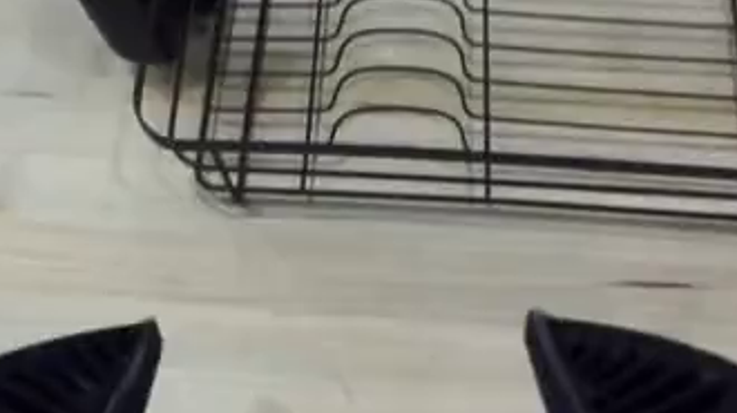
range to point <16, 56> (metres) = 0.544
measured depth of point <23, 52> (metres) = 0.545
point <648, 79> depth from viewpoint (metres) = 0.542
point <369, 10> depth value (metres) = 0.564
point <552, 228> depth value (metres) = 0.495
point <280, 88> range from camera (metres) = 0.533
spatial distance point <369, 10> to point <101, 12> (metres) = 0.185
